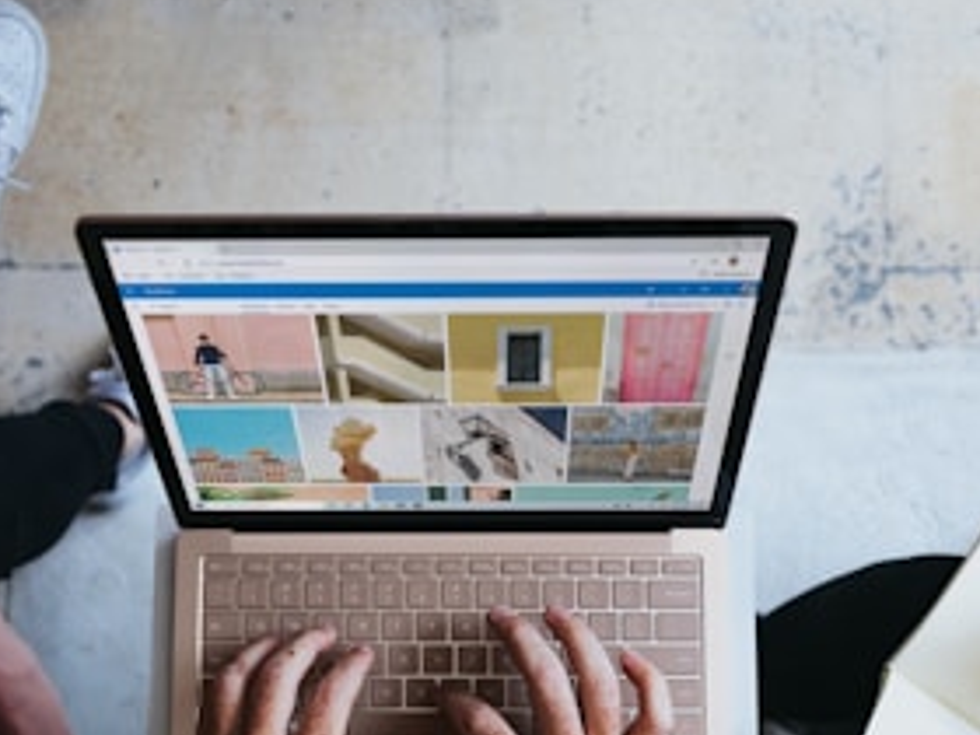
Question: What depth would a depth sensor at the camera report for the laptop keyboard located at <456, 624>?
Answer: 37.7 in

Question: Estimate the camera's range to the laptop located at <449, 491>.
Answer: 37.0 in

Question: How far is the laptop keyboard located at <456, 624> away from the laptop located at <449, 491>?
Answer: 2.9 in

